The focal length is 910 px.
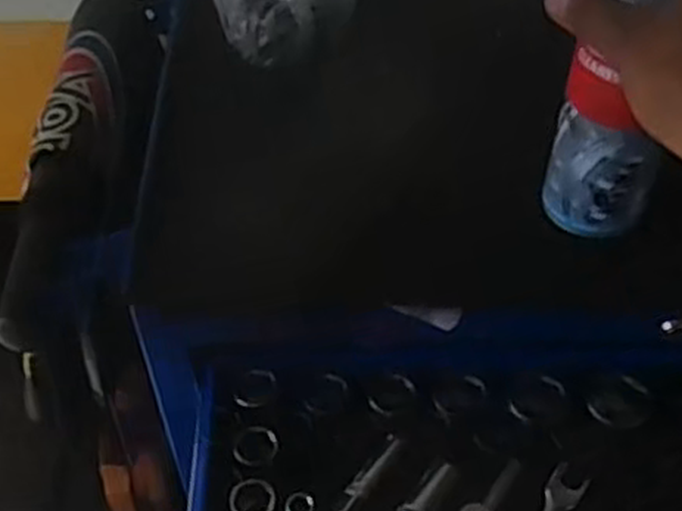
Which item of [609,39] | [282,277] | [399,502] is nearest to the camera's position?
[609,39]

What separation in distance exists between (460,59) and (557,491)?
1.345 feet

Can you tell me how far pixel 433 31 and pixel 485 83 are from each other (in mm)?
63

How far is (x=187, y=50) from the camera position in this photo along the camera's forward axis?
669mm

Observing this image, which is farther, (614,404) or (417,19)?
(417,19)

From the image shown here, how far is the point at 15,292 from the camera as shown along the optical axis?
64.3 cm

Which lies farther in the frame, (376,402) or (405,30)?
(405,30)

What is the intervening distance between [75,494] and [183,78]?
79.7 cm

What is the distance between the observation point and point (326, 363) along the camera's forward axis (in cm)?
58.8

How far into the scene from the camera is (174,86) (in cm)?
65.3

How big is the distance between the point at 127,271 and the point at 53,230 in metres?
0.097

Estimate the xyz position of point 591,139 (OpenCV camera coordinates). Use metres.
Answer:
(0.145, -0.066, 0.535)

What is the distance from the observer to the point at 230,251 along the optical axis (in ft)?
2.054

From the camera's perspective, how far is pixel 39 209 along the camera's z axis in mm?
642

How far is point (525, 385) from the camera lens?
1.909ft

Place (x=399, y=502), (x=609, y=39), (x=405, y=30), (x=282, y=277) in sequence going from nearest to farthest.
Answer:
1. (x=609, y=39)
2. (x=399, y=502)
3. (x=282, y=277)
4. (x=405, y=30)

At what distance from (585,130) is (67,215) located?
352mm

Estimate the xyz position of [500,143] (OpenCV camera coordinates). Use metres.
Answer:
(0.141, -0.097, 0.819)

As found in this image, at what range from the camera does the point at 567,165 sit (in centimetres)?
55.7

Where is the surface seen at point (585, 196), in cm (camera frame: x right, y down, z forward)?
(14.8, -3.4, 55.7)

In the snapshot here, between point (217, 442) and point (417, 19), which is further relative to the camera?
point (417, 19)

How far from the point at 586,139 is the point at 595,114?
0.61 inches

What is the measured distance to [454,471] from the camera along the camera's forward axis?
0.553 meters
